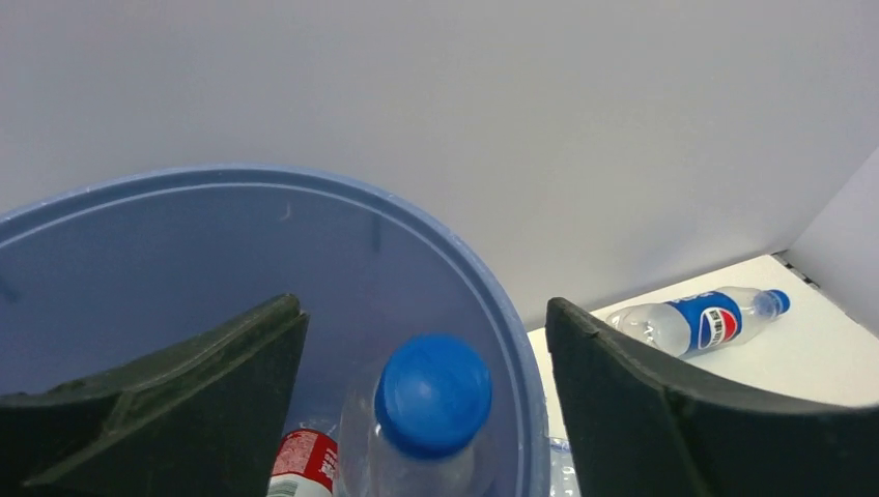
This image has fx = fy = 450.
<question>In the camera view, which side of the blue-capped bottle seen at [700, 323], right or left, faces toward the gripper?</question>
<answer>left</answer>
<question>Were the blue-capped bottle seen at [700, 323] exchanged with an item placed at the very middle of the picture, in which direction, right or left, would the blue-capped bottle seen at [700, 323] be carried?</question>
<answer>left</answer>
